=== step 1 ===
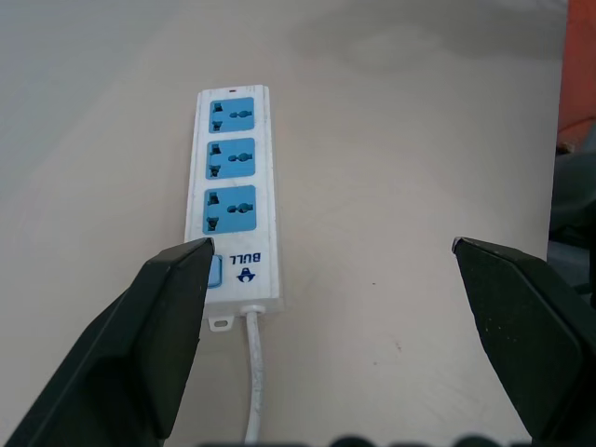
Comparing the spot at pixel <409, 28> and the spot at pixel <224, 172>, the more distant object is the spot at pixel <409, 28>.
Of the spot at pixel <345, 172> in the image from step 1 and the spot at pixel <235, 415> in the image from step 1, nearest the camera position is the spot at pixel <235, 415> in the image from step 1.
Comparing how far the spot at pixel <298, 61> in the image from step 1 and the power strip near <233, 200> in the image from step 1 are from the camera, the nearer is the power strip near <233, 200> in the image from step 1.
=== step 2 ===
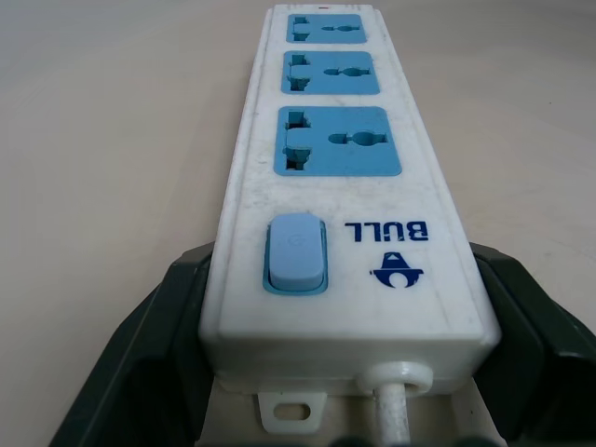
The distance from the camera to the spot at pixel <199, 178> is 14.5 cm.
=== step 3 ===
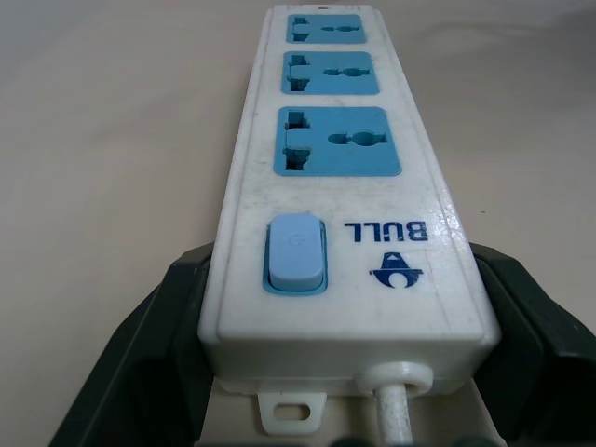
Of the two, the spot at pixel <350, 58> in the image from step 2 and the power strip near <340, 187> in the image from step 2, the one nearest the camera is the power strip near <340, 187> in the image from step 2.
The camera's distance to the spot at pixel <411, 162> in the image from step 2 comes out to 9.6 cm.
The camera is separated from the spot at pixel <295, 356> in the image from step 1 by 21.9 cm.
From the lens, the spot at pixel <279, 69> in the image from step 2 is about 13.5 cm away.
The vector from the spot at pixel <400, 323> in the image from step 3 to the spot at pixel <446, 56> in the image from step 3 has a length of 18.9 cm.
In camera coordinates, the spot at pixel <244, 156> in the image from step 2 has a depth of 10.0 cm.
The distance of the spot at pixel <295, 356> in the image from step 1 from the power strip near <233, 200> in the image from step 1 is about 10.3 cm.
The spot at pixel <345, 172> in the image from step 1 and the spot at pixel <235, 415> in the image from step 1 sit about 17.9 cm from each other.
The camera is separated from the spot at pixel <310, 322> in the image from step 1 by 22.8 cm.
